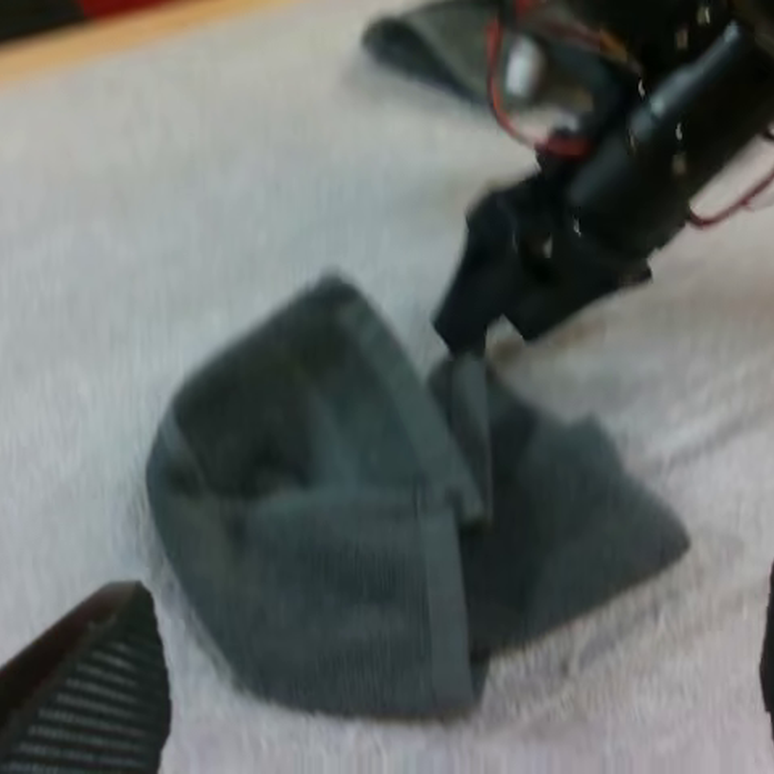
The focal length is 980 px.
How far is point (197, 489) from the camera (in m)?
0.429
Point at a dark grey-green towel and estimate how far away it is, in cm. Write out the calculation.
Position in the image: (370, 531)
Edges: (260, 326), (494, 651)
Size in pixels = √((494 − 260)² + (651 − 326)²) = 400 px
Physical size ≈ 18.4 cm
Depth = focal length × physical size / size in pixels = 980 × 18.4 / 400 = 45.1 cm
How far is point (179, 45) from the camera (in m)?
0.673
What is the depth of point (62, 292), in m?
0.519
